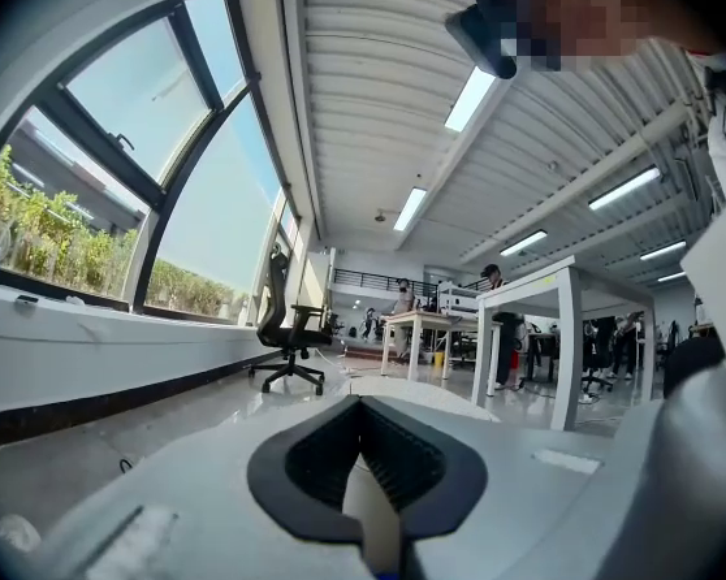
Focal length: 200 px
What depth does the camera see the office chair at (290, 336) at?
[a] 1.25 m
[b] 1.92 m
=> [a] 1.25 m
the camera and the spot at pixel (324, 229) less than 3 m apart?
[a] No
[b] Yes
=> [a] No
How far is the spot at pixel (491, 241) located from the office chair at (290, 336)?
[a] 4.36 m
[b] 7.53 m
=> [a] 4.36 m
